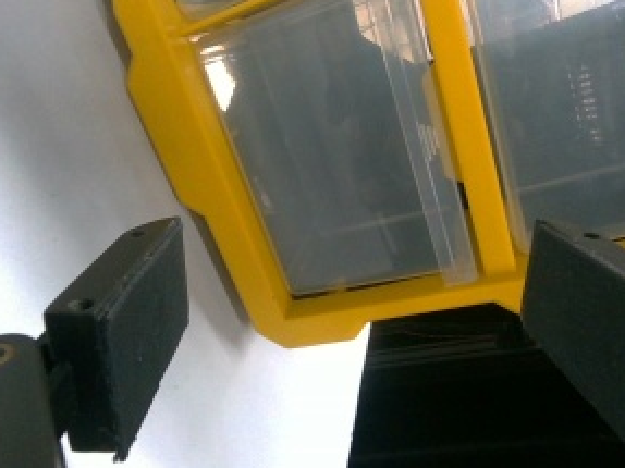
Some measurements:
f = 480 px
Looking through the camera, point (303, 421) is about 10.5 inches away.
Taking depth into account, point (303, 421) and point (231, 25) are 8.1 inches apart.
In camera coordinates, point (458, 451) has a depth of 47.9 inches.
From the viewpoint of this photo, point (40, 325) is 4.9 inches away.
